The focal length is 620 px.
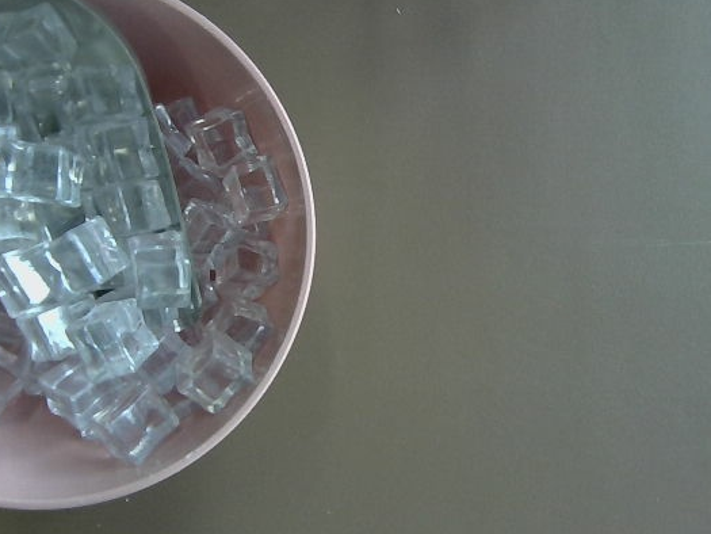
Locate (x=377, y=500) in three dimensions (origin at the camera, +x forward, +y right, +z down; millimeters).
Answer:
(326, 11, 121)

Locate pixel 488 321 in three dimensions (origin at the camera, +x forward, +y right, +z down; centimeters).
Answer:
(32.9, 7.0, 2.9)

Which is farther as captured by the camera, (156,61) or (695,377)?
(695,377)

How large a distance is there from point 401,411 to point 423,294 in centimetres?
6.1

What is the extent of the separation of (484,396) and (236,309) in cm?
14.4

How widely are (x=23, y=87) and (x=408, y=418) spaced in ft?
0.757

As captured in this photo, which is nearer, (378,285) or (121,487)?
(121,487)

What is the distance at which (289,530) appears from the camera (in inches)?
12.73

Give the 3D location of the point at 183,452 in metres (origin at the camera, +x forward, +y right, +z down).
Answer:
(0.232, -0.063, 0.068)

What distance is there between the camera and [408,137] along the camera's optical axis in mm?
326

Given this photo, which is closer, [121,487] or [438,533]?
[121,487]

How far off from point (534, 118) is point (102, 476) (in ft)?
0.866

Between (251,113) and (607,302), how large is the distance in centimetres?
20.9

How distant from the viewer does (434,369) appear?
32.7 centimetres

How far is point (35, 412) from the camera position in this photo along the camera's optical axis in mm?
274

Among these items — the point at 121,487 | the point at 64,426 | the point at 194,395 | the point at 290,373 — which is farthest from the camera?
the point at 290,373

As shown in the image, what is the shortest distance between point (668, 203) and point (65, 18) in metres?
0.299

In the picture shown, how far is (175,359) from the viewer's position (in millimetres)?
249

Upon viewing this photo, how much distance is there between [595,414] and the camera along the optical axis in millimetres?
332

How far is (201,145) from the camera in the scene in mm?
274

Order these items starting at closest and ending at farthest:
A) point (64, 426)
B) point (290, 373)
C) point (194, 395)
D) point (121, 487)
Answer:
point (121, 487), point (194, 395), point (64, 426), point (290, 373)

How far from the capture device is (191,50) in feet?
0.815

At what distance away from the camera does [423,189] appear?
12.85 inches
